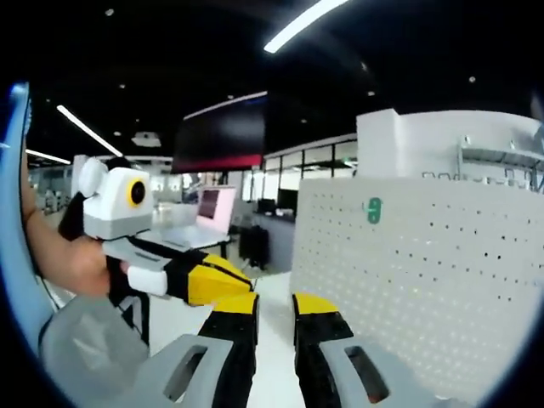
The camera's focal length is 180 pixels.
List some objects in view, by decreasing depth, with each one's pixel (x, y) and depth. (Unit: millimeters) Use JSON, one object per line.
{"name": "black computer monitor", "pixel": [287, 199], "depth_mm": 3036}
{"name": "black computer monitor", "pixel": [264, 206], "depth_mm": 3024}
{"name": "laptop", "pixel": [212, 225], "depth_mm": 863}
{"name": "large black television", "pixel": [230, 136], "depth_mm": 706}
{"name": "green plastic hook", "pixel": [374, 210], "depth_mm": 272}

